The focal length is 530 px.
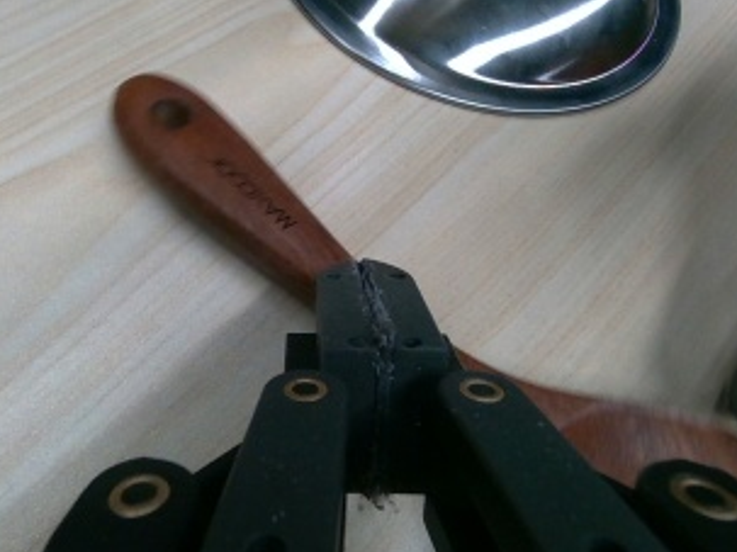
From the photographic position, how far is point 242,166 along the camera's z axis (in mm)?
117

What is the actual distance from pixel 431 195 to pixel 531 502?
0.330 ft

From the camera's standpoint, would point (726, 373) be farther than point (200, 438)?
Yes

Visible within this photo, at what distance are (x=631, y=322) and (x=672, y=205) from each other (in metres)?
0.044

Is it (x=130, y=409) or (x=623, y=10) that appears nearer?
(x=130, y=409)

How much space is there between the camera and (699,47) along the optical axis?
19.6cm

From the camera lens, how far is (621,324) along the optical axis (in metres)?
0.142

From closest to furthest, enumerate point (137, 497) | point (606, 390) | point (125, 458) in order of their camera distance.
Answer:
point (137, 497) → point (125, 458) → point (606, 390)

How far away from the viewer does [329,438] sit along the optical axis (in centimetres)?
6.2

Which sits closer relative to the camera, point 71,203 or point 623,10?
point 71,203

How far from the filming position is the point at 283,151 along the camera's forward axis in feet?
0.457

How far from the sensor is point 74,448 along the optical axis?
10.0cm

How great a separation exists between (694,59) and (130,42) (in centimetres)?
18.7

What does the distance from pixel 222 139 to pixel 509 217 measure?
0.079 meters

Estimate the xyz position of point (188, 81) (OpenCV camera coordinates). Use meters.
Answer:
(-0.050, -0.054, 0.141)

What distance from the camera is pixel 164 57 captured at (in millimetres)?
143

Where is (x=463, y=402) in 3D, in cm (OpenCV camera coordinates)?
(1.2, 1.7, 7.1)

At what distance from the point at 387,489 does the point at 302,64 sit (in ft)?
0.394

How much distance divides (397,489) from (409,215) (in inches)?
2.98

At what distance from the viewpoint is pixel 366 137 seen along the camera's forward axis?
148mm

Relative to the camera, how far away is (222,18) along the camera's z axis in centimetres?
15.3

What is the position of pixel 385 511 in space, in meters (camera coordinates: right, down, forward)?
(0.003, 0.043, 0.098)

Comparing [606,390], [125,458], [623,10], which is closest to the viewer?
[125,458]
